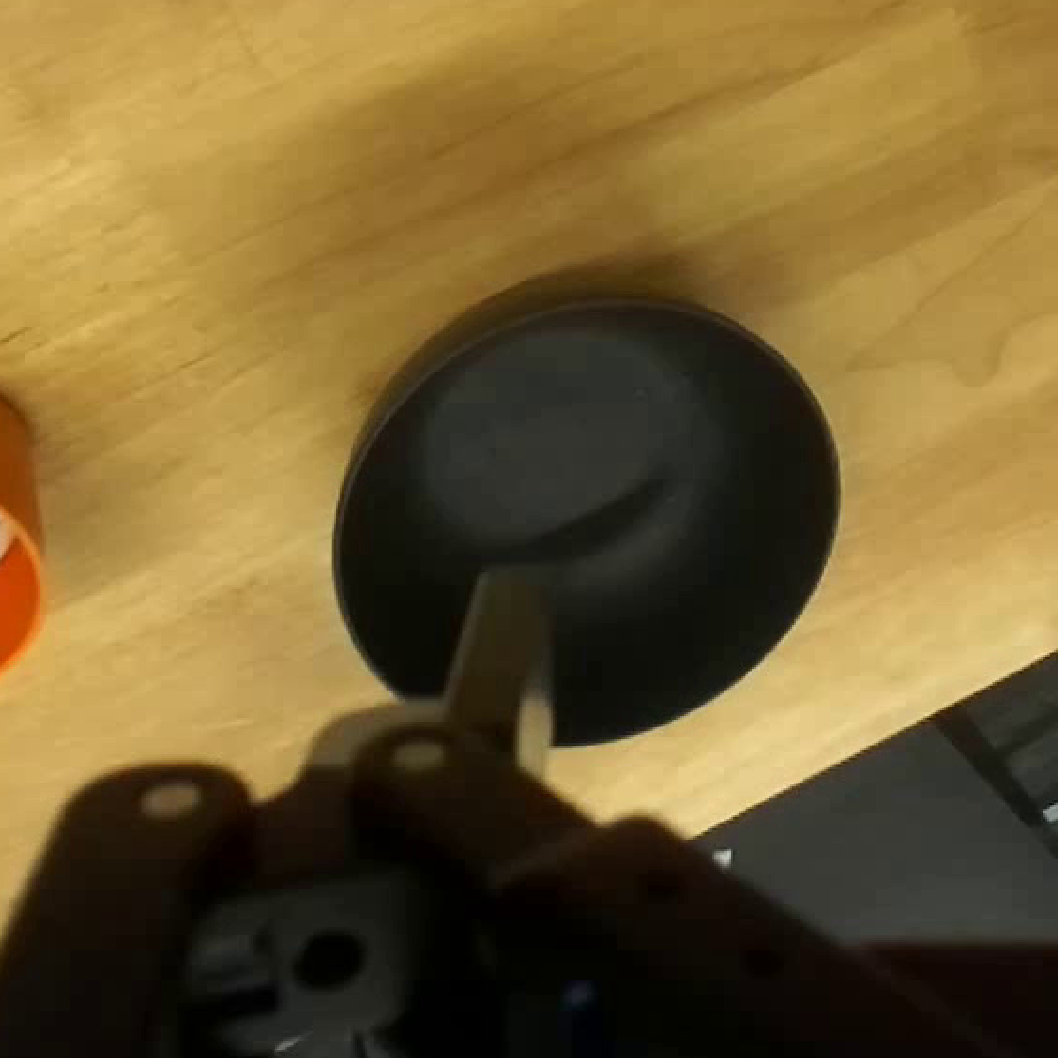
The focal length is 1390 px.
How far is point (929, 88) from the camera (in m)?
0.482
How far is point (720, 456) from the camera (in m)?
0.510
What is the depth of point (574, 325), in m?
0.482
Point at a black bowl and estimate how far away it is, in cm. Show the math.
Position in the image: (593, 451)
Edge pixels: (361, 442), (816, 584)
Size in the image = √((816 - 361)² + (584 - 442)²) = 477 px
Physical size ≈ 16.3 cm
Distance from the camera = focal length × physical size / size in the image = 1390 × 16.3 / 477 = 47.5 cm
